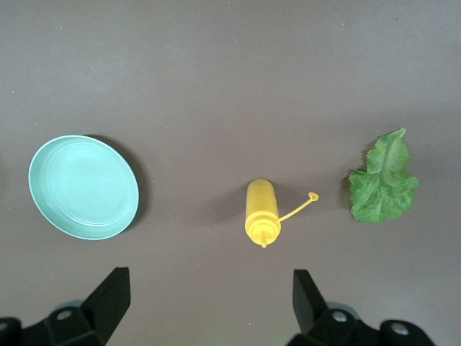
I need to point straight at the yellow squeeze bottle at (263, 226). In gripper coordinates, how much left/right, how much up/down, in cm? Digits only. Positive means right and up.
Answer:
5.2, -2.9
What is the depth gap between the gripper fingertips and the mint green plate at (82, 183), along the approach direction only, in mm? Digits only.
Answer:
349
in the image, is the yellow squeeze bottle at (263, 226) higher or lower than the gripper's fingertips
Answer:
higher
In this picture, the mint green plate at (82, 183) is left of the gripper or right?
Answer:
left
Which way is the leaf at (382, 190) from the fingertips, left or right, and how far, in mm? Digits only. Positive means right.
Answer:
273
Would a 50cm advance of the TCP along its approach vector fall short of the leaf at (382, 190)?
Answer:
no
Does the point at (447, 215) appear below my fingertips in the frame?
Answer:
no
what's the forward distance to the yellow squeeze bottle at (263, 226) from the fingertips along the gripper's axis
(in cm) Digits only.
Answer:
18.8
